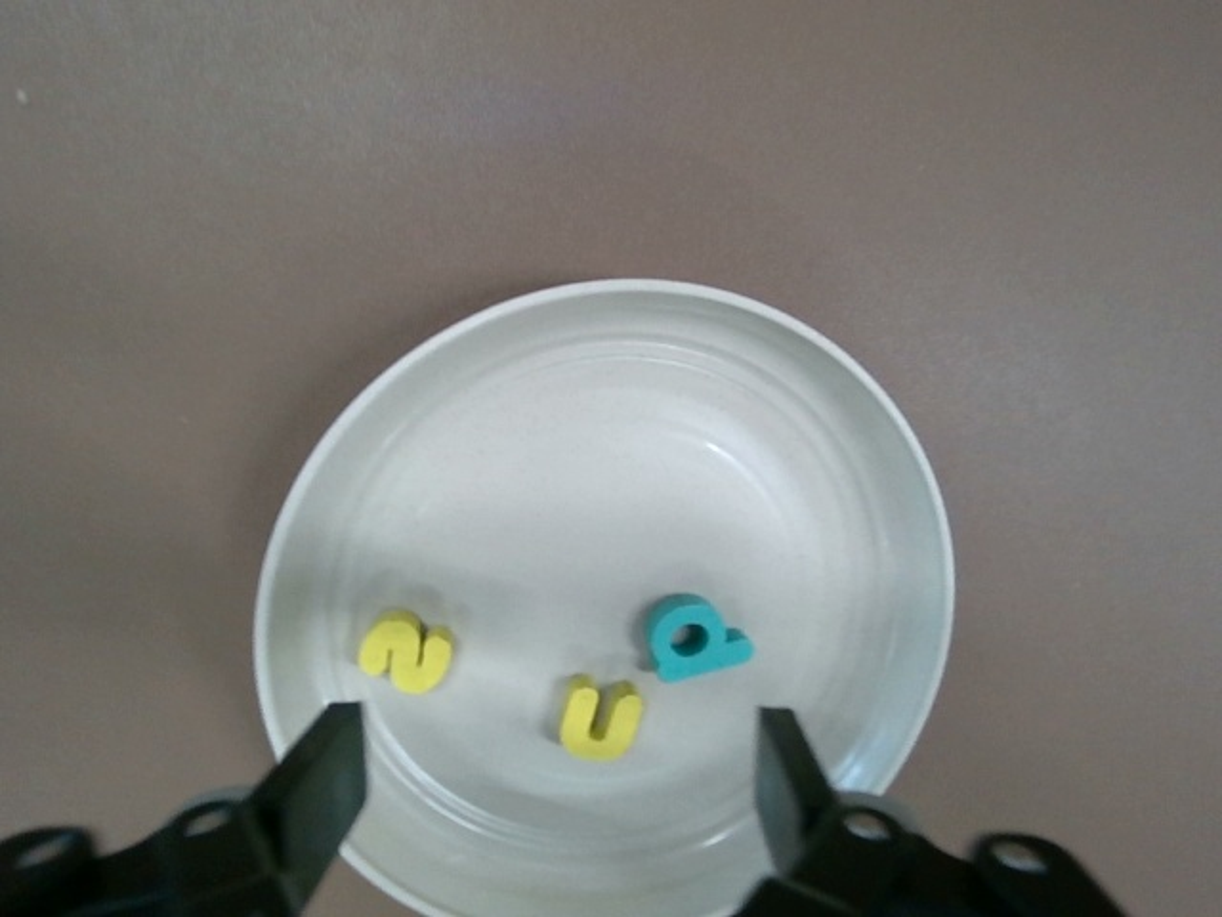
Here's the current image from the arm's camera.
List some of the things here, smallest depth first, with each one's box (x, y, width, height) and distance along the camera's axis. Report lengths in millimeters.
1. yellow letter: [359, 611, 95, 82], 213 mm
2. white plate: [256, 281, 697, 636], 214 mm
3. yellow letter: [559, 674, 84, 86], 225 mm
4. blue letter: [645, 594, 107, 88], 231 mm

